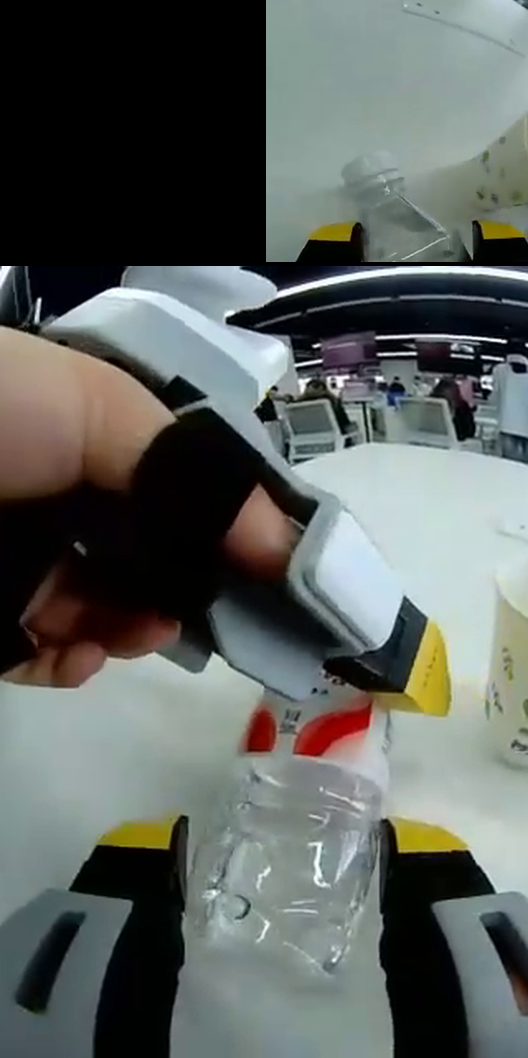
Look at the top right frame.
Could you estimate how far the white table near [279, 75] is from the camera in cm? Round it. -> 16
Could you estimate how far the spot at [454, 62] is from the camera in cm? Round it. -> 24
I'm trying to tell which is farther from the camera, the spot at [443, 154] or the spot at [353, 168]. -> spot at [443, 154]
